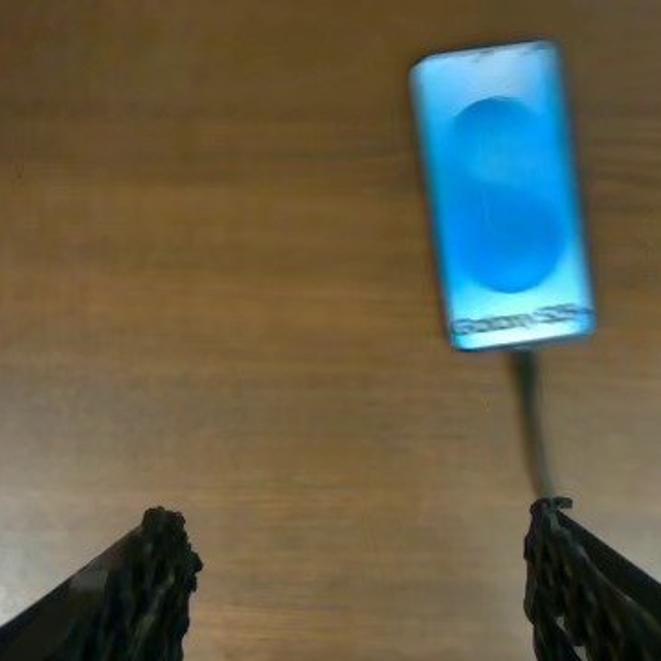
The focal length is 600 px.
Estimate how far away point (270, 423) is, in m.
0.312
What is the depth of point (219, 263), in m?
0.314
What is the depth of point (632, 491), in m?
0.316
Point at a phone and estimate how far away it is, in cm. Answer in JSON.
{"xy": [485, 90], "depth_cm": 31.3}
